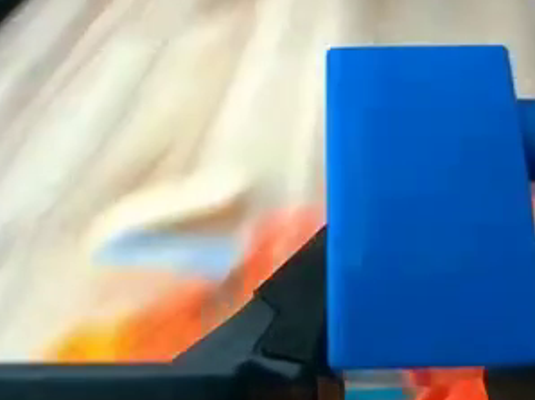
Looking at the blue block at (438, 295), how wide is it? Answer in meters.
0.022
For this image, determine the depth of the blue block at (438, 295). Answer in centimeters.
5.8
